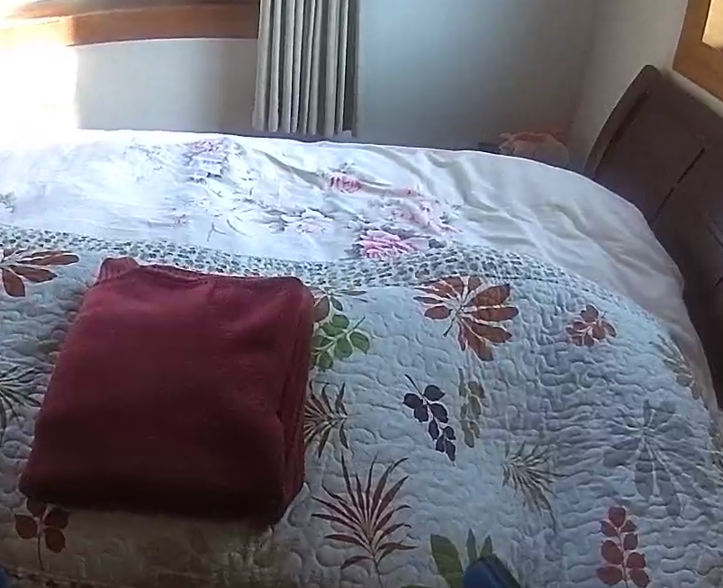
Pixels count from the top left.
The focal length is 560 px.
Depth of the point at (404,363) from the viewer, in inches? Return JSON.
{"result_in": 23.4}
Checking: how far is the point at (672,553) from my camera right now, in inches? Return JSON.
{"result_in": 18.8}
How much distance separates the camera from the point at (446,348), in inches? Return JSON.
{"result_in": 25.3}
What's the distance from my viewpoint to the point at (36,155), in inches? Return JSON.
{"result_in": 55.5}
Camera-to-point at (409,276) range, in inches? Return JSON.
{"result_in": 31.3}
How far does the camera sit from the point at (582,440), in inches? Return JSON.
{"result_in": 24.2}
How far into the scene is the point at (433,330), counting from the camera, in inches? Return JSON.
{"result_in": 25.6}
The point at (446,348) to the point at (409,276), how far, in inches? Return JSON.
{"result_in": 7.0}
